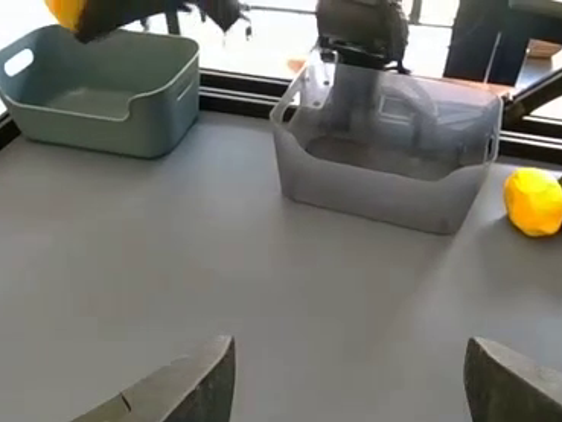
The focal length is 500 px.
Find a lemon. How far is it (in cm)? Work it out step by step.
Location: (533, 197)
Opposite edges: (535, 168), (535, 236)
Apparent span = 236 − 168 = 68 px
True span ≈ 6.3 cm
Depth = focal length × true span / apparent span = 500 × 6.3 / 68 = 46.3 cm
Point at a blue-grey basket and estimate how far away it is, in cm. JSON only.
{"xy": [101, 96], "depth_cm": 59.3}
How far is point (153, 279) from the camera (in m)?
0.401
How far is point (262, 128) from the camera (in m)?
0.567
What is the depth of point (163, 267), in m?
0.411
